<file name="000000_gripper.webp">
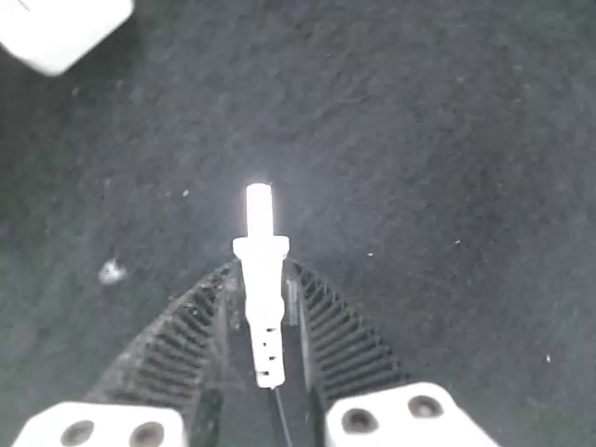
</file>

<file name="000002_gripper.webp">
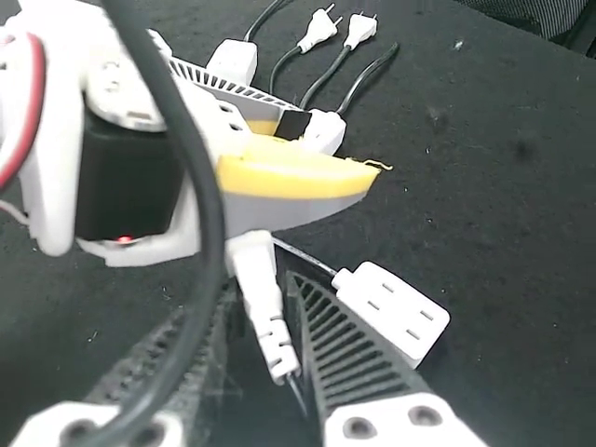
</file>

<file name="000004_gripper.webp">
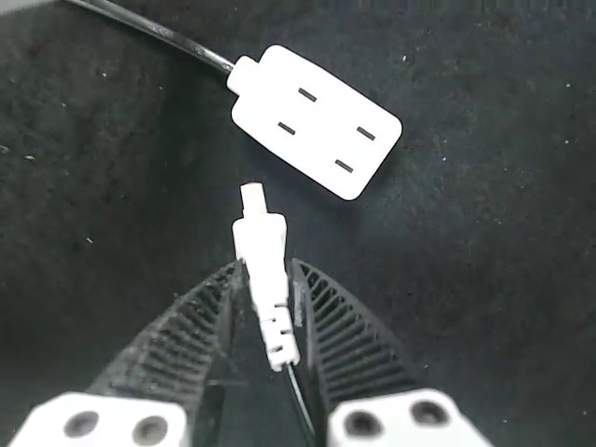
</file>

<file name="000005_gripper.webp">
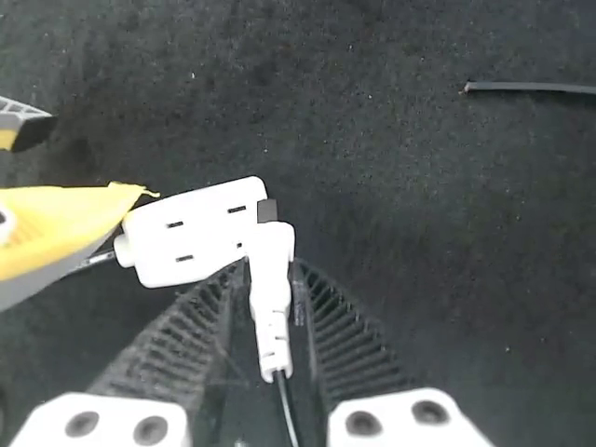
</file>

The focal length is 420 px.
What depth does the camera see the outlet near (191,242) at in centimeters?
14.6cm, roughly.
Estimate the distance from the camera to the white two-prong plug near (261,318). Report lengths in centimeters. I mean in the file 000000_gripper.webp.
11.6cm from the camera.
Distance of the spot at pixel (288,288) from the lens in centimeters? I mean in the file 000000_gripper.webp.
11.7cm from the camera.
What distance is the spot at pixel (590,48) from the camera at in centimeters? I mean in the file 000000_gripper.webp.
That's 14.2cm.
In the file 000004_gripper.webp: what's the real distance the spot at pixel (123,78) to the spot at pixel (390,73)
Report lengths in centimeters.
About 9.2cm.
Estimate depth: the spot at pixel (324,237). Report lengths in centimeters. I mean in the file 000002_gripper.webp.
Close to 24.3cm.
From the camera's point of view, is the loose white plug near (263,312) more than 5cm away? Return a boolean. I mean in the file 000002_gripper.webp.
True
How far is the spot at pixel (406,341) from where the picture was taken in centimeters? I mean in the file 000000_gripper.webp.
14.3cm, roughly.
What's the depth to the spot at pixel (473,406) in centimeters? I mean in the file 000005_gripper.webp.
Depth: 15.9cm.
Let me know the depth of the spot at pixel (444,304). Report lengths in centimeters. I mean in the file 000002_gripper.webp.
Somewhere near 22.2cm.
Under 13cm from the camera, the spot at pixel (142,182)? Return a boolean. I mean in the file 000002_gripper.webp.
True
